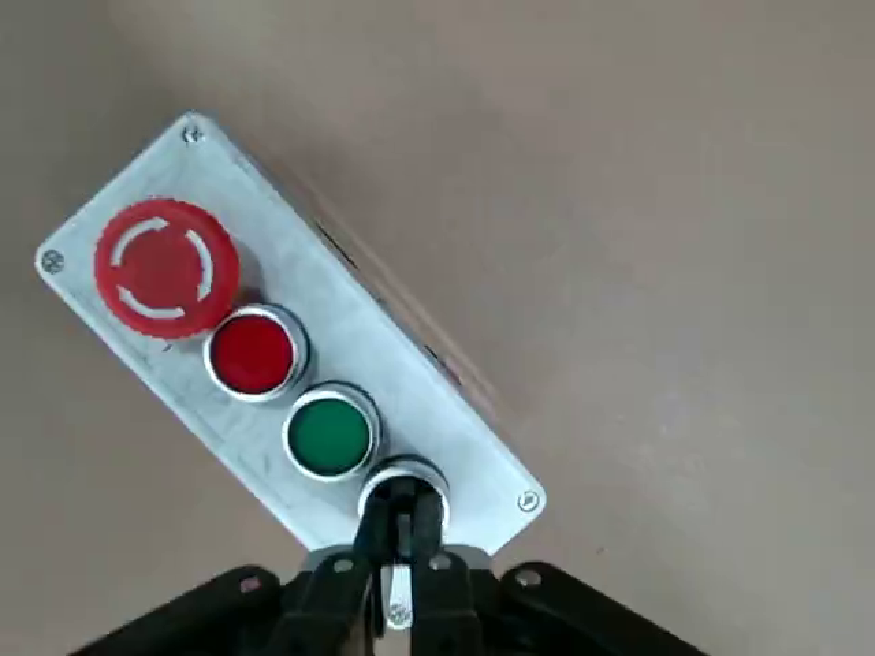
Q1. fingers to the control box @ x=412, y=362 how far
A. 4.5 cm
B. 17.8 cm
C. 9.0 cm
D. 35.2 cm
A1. A.

